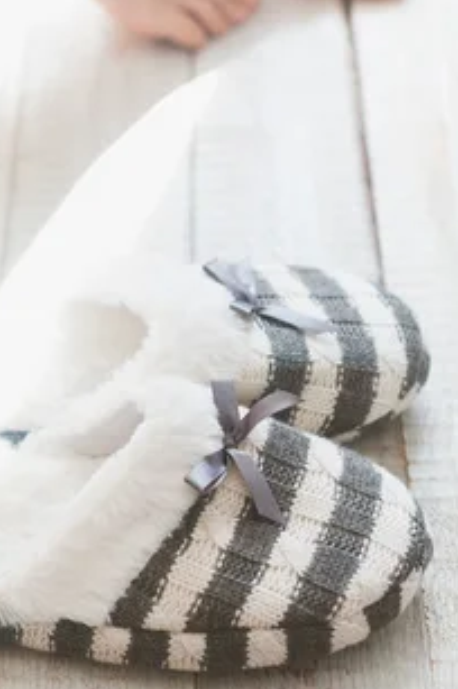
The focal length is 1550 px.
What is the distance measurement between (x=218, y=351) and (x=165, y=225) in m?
0.26

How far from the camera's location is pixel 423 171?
125 cm

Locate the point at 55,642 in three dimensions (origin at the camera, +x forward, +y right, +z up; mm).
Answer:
(919, -102, -174)

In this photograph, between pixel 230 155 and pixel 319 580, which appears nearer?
pixel 319 580

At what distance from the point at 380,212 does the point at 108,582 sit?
443 mm

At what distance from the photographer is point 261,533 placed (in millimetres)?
918

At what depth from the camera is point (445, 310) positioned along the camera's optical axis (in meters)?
1.15

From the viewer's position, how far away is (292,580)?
91 centimetres

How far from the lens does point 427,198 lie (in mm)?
1232

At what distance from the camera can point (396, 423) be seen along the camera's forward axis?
1.08 metres

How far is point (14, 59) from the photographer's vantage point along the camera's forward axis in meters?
1.36

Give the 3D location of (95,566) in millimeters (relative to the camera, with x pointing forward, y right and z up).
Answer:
(898, -77, -127)

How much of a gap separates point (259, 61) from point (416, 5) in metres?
0.16

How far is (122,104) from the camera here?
132 centimetres

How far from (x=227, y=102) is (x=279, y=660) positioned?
1.83ft

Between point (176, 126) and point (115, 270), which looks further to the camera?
point (176, 126)

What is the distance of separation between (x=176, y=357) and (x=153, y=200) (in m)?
0.30

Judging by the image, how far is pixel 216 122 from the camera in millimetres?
1297

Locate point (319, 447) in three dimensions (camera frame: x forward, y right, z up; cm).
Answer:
(96, 6, -6)

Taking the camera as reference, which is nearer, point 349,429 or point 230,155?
point 349,429

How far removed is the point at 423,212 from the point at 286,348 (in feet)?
0.89
